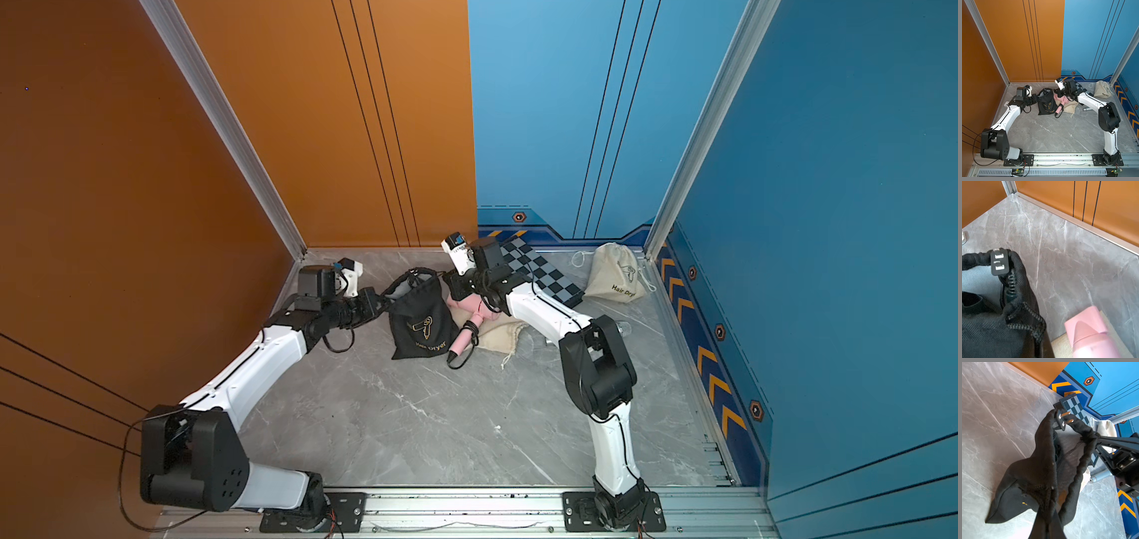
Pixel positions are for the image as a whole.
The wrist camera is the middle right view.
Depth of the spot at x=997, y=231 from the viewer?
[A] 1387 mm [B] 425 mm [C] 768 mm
[B]

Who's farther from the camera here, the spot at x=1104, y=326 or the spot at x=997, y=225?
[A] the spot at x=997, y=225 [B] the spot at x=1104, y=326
[A]

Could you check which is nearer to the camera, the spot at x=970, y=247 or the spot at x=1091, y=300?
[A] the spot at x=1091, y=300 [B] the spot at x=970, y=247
[A]

